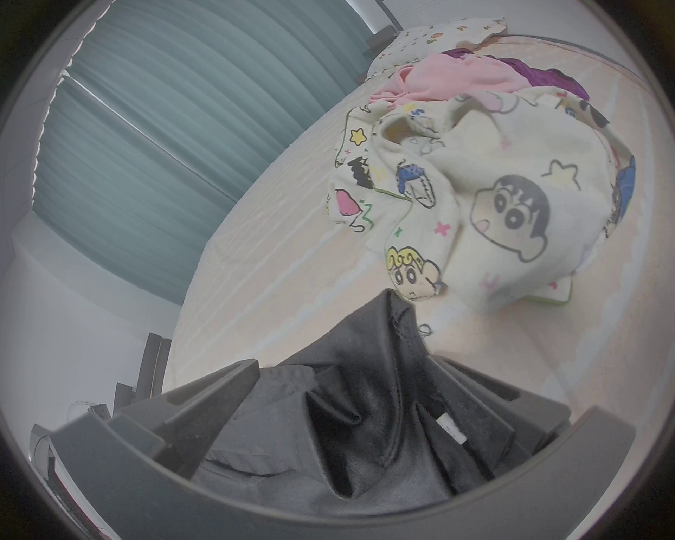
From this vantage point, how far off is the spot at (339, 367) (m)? Depth: 0.125 m.
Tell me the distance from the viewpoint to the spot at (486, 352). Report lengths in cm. Roughly 8.1 cm from the viewpoint.
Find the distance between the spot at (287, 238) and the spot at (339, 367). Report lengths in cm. My estimate is 22.5 cm.
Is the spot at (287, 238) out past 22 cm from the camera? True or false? True
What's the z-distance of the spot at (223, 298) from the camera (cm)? The camera is 37.0 cm from the spot at (223, 298).
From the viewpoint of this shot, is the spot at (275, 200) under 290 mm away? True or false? False
